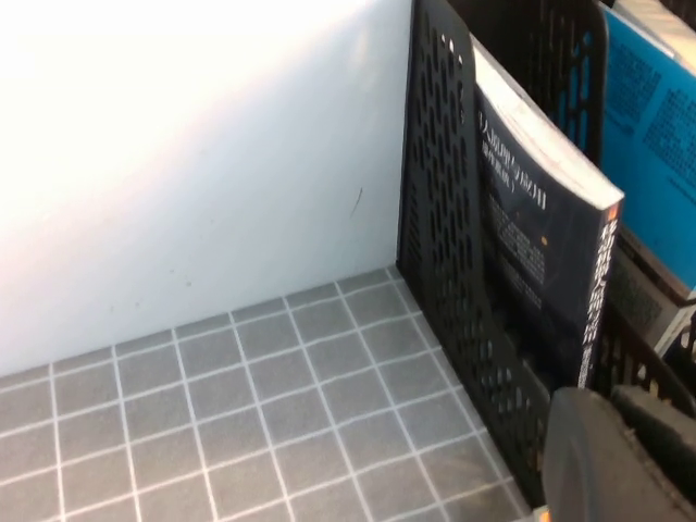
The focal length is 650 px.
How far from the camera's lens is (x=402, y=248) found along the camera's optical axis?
0.607 metres

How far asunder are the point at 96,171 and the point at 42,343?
0.589 ft

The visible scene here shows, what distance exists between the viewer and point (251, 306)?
2.011 feet

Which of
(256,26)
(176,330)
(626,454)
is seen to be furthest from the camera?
(176,330)

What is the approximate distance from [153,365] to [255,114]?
0.241 meters

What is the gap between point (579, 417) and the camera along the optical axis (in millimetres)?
97

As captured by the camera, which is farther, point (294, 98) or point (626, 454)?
point (294, 98)

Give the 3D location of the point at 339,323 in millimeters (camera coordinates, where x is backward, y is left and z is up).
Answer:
(-598, 4, -49)

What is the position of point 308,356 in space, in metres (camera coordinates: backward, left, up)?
(-0.573, 0.031, -0.076)

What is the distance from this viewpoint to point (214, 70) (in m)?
0.432

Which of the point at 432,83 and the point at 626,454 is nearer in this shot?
the point at 626,454

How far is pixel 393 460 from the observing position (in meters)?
0.501

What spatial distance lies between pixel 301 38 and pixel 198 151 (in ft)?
0.357

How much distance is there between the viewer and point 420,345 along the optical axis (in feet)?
1.898

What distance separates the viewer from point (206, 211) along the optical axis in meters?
0.514

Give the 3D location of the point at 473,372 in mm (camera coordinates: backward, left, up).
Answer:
(-518, -102, -81)

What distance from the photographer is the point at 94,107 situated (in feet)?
1.386

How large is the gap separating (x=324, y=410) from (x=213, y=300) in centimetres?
14.3

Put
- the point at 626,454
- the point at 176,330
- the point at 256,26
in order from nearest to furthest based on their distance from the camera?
the point at 626,454 → the point at 256,26 → the point at 176,330

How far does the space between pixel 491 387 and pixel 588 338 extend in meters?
0.157

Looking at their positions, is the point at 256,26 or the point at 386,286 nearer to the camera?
the point at 256,26

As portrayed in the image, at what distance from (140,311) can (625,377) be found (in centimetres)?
38.7

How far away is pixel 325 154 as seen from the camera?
1.689 ft
